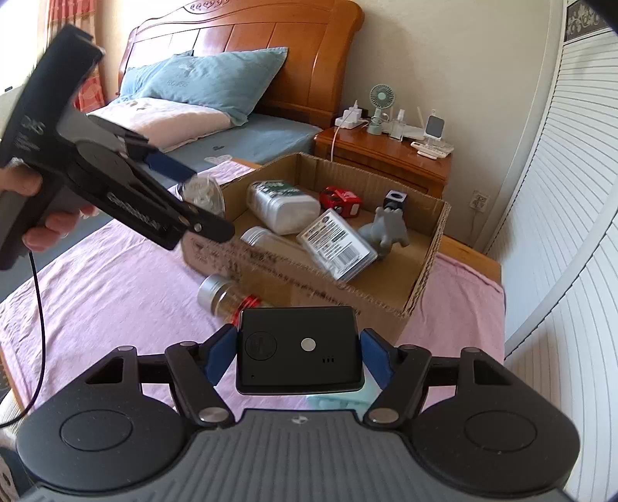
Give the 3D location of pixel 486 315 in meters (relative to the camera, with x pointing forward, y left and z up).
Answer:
(0.300, -0.233, -0.062)

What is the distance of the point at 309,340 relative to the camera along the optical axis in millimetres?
124

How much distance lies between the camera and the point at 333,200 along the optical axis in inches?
15.25

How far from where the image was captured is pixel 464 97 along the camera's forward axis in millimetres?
885

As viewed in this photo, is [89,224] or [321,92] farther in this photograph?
[321,92]

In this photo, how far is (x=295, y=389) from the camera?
0.369ft

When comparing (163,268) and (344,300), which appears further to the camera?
(163,268)

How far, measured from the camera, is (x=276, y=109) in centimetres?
110.9

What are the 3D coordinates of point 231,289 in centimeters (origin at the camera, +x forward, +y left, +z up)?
(25.0, 6.1, -2.1)

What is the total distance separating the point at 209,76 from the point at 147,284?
102.6 centimetres

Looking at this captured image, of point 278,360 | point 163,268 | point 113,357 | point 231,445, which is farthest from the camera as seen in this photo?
point 163,268

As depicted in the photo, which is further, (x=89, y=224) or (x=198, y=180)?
(x=89, y=224)

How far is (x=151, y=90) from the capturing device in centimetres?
103.1

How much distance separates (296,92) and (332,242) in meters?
1.01

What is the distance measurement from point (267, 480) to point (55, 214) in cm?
18.8

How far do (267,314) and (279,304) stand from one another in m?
0.13

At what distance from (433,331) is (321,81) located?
1.05m

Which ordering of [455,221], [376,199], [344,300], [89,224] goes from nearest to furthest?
1. [344,300]
2. [376,199]
3. [89,224]
4. [455,221]

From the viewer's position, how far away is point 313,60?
938mm

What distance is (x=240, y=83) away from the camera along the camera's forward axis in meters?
0.93

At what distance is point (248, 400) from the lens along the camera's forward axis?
216 mm

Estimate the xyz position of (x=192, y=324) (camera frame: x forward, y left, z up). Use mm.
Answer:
(266, 105, -59)

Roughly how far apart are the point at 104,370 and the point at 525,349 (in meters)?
0.67
